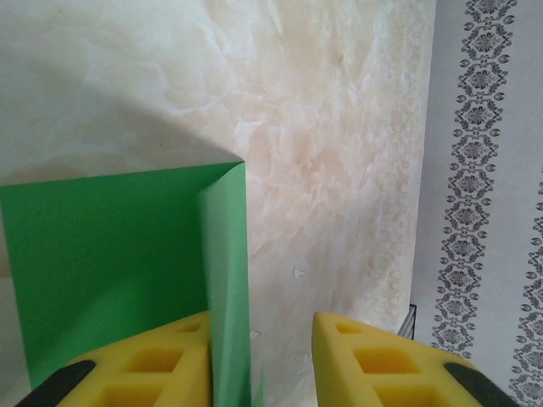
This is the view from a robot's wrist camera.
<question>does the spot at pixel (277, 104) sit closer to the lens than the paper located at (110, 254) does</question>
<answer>No.</answer>
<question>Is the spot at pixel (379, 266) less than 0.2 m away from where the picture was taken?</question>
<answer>No.</answer>
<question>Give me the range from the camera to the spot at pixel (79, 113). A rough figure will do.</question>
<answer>9 cm.</answer>
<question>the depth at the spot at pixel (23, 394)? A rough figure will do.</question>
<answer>9 cm.</answer>
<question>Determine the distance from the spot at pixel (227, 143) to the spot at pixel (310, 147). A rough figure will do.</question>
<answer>8 cm.</answer>
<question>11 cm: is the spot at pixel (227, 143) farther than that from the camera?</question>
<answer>Yes.</answer>
